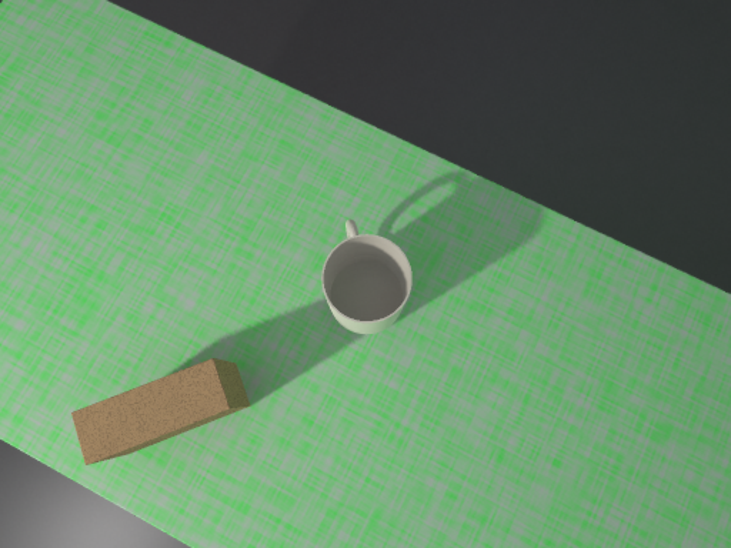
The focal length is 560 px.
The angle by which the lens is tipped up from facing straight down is 12 deg.
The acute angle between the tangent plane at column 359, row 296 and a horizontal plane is 0 deg.
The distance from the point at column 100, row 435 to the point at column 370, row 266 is 32.6 centimetres.
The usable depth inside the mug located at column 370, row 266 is 10.3 centimetres.
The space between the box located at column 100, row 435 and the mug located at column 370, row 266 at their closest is 12.2 centimetres.
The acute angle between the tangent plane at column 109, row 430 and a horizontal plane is 0 deg.
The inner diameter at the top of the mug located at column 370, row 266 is 8.5 centimetres.
